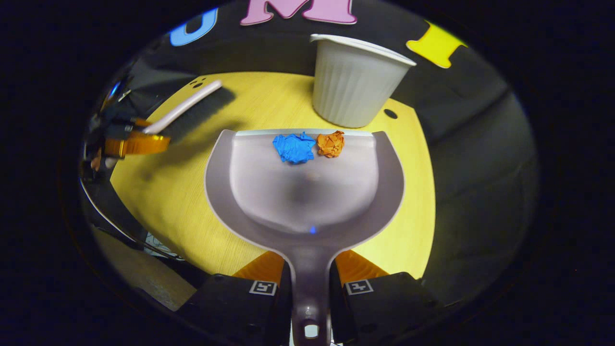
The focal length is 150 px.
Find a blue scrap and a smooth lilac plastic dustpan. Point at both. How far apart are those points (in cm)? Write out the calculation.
Blue scrap: at (293, 145), depth: about 17.2 cm
Smooth lilac plastic dustpan: at (308, 208), depth: about 16.7 cm
Offset in the image plane: about 8.2 cm
Depth offset = 17.2 - 16.7 = 0.5 cm
Total distance = sqrt(offset in the image plane^2 + depth offset^2) = sqrt(8.2^2 + 0.5^2) = 8.2 cm
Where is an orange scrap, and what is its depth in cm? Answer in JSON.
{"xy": [329, 142], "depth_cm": 17.3}
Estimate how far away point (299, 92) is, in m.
0.36
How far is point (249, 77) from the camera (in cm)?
39.2
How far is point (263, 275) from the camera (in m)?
0.08
